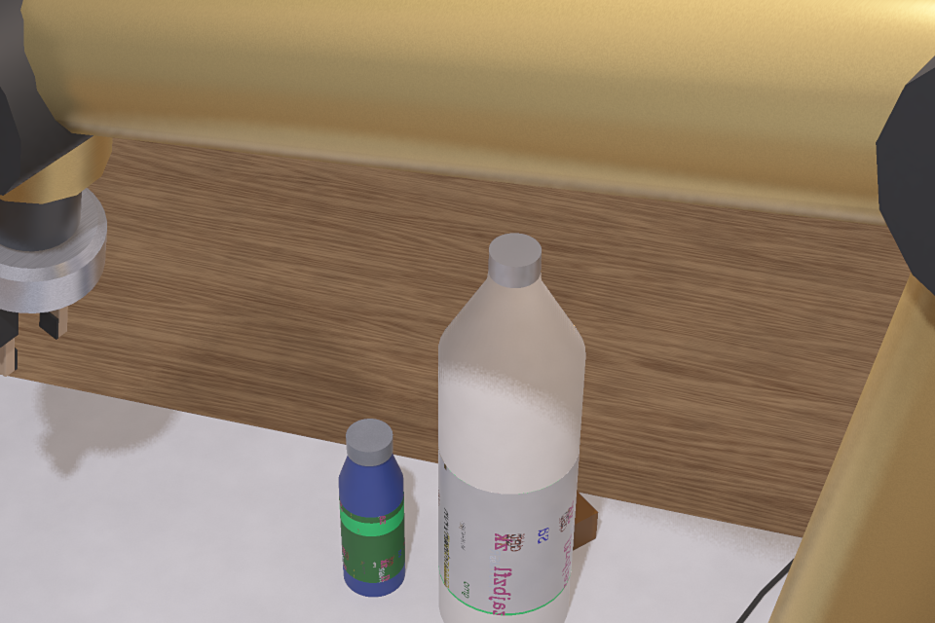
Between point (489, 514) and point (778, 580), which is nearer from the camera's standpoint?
point (489, 514)

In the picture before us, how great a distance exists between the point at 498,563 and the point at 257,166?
74.42 inches

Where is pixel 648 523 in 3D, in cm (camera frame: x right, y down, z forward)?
(12.7, 14.9, 134.1)

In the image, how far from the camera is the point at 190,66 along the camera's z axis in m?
0.780

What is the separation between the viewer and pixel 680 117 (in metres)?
0.629

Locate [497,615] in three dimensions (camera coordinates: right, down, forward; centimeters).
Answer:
(1.9, 19.7, 122.8)

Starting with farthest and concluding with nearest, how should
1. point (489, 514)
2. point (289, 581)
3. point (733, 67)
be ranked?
point (289, 581) > point (489, 514) > point (733, 67)

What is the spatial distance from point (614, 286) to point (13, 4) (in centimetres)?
199.6

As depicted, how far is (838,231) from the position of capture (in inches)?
114.30

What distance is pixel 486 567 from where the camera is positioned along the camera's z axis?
3.933 feet

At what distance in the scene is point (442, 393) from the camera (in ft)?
3.721

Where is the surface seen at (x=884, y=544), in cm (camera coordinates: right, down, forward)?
(14.9, 8.3, 68.0)

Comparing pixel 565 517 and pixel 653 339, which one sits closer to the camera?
pixel 565 517

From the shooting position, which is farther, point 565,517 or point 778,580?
point 778,580

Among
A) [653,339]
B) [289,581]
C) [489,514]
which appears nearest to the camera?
[489,514]

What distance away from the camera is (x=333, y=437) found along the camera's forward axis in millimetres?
2567

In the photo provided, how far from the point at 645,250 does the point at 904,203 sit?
230.2 cm

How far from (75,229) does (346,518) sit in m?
0.331

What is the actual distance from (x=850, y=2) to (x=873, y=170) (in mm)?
55

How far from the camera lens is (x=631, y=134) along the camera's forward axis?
64.5 cm

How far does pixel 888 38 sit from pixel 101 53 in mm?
369

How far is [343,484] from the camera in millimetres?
1232

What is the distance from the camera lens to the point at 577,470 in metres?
1.184
